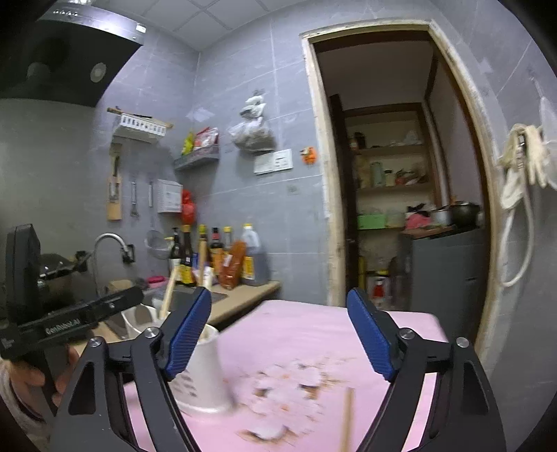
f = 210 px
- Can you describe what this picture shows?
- A black two-jawed gripper is held over a table in a kitchen with grey tiled walls, a counter with bottles, and an open doorway leading to shelves.
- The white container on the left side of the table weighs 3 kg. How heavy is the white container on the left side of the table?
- It weighs 3 kg.
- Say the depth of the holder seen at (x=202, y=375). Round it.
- around 0.19 m
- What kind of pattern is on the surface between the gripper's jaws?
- It has a pattern of pale flower shapes.
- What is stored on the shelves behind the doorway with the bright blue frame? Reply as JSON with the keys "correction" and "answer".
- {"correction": "The doorway's frame is cream or beige, not bright blue.", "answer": "Assorted containers and kitchen items"}
